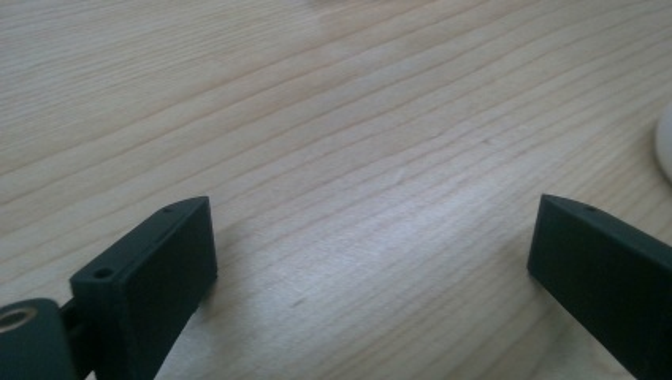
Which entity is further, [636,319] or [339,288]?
[339,288]

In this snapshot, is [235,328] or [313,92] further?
[313,92]

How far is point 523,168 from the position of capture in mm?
119

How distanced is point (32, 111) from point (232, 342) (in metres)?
0.11

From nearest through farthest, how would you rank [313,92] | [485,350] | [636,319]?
[636,319]
[485,350]
[313,92]

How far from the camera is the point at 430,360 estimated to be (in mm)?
93

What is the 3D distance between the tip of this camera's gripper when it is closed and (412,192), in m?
0.02

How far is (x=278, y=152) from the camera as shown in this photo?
117mm

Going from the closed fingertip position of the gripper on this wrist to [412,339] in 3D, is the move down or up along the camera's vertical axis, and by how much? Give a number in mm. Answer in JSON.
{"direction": "down", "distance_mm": 35}

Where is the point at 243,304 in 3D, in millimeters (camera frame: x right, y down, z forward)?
(-26, 33, 98)

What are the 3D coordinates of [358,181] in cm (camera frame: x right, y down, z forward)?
(0.8, -0.3, 11.4)

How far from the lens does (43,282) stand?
0.10 metres

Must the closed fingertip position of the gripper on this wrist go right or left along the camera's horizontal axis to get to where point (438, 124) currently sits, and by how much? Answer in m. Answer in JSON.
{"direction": "right", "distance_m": 0.027}

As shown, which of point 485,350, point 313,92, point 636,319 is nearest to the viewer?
point 636,319

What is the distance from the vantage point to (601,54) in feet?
0.47

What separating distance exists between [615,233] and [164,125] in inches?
5.14

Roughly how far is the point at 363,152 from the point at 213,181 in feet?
0.17

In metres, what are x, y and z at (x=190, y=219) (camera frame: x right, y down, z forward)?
(-0.031, 0.006, 0.074)

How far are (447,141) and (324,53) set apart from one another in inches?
2.35

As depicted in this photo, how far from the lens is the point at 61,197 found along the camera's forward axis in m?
0.11

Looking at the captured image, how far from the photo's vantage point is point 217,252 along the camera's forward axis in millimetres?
104

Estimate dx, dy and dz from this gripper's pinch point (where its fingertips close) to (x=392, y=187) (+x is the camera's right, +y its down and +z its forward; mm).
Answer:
(8, -7, 1)

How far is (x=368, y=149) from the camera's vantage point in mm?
119

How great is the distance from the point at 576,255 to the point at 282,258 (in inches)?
2.95

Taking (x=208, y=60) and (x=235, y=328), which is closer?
(x=235, y=328)

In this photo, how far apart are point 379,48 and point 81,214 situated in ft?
0.40

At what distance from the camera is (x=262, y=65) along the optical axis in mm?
132
